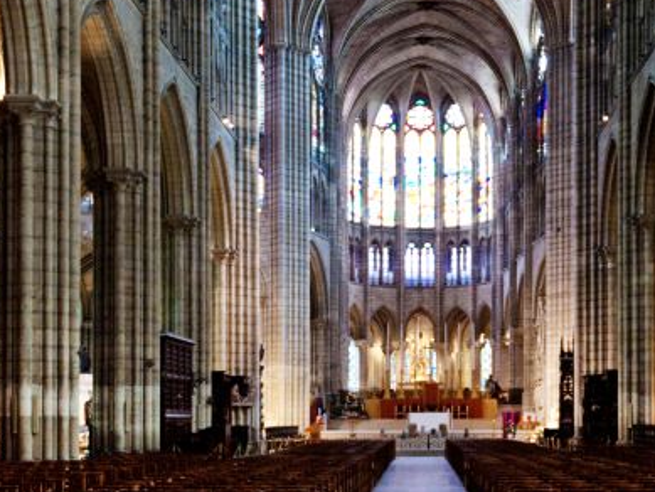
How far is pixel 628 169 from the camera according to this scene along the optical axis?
40895 mm

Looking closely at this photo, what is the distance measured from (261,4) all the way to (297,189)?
26.1 feet

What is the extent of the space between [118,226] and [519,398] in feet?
154

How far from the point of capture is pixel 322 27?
234ft

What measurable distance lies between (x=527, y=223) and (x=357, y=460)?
48.8m

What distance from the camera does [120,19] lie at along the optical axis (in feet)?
103

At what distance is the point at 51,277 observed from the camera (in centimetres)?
2609

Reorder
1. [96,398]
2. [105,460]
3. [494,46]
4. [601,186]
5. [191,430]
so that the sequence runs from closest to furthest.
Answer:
[105,460]
[96,398]
[191,430]
[601,186]
[494,46]

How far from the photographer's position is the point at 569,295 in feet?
174

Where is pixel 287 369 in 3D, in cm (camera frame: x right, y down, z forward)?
(-158, 491, 5763)

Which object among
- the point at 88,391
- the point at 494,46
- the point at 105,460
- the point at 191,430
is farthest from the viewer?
the point at 494,46

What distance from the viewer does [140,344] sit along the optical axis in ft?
109

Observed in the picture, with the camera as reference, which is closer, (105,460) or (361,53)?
(105,460)

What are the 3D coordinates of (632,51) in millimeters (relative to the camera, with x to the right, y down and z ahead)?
(8832, -5632, 40721)

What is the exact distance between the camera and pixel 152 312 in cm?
3405

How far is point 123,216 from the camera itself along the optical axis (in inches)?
1301

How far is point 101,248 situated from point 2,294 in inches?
277

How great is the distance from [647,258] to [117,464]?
835 inches

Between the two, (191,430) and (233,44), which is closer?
(191,430)

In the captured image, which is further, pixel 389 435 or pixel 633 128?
pixel 389 435

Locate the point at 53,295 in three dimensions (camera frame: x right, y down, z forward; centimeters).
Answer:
(-490, 87, 2615)

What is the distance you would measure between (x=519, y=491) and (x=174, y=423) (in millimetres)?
22958

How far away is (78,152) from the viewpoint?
88.4 feet
